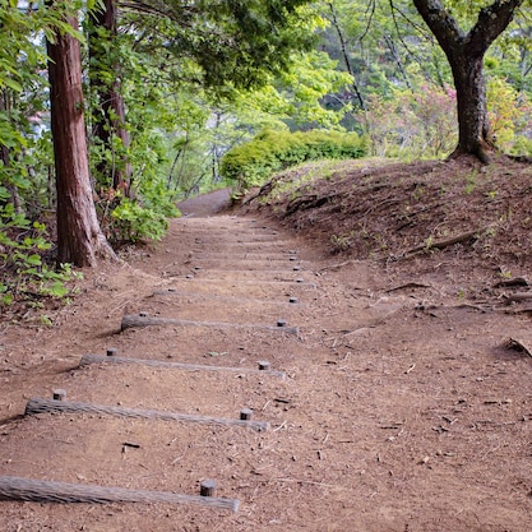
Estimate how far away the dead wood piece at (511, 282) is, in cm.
495.3
